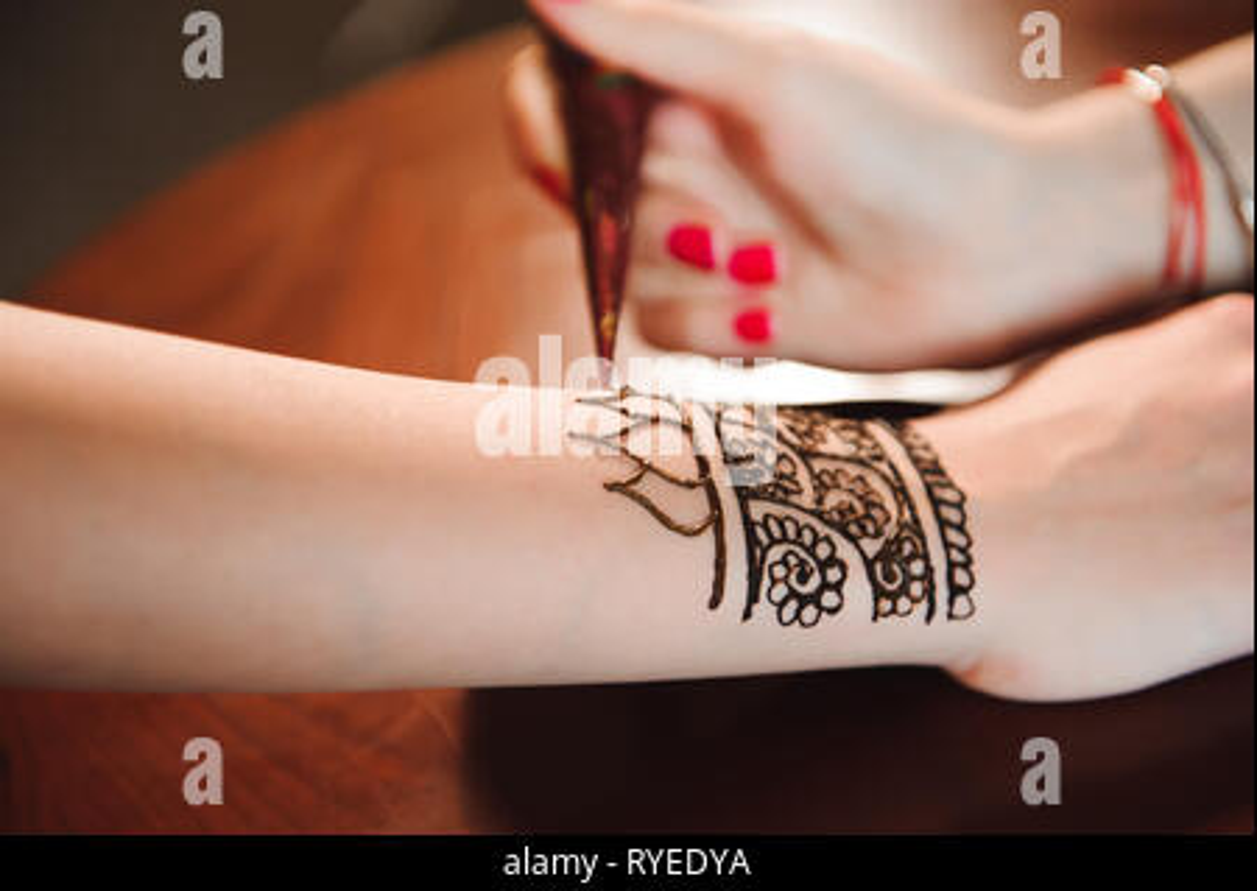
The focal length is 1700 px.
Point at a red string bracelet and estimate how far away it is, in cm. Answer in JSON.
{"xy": [1180, 171], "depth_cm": 39.6}
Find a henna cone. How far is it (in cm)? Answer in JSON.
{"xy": [601, 171], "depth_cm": 40.7}
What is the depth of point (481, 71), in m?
0.464
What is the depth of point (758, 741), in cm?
31.1
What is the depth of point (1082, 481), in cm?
34.9
